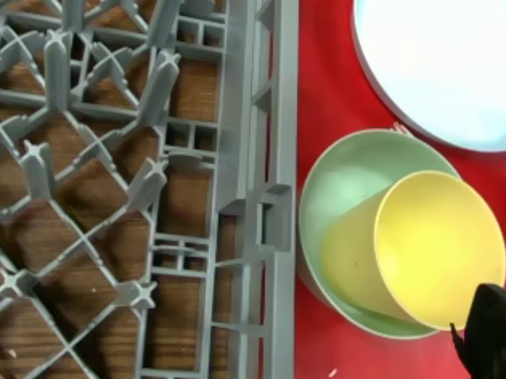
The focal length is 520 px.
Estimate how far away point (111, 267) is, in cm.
29.5
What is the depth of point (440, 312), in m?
0.26
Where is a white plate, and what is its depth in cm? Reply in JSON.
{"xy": [457, 40], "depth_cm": 41.2}
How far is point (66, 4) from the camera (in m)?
0.29
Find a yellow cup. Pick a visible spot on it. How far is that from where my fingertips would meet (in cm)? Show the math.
Where the fingertips would meet: at (207, 312), depth ≈ 9.5 cm
Yellow cup: at (413, 248), depth ≈ 30.9 cm
Forward = object depth - fingertip depth = 30.9 - 9.5 = 21.4 cm
Right of the fingertips ≈ 12.0 cm
Down from the fingertips ≈ 3.7 cm
Total distance = √(forward² + right² + down²) = √(21.4² + 12.0² + 3.7²) = 24.8 cm
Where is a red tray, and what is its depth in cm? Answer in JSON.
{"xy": [363, 374], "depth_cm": 31.3}
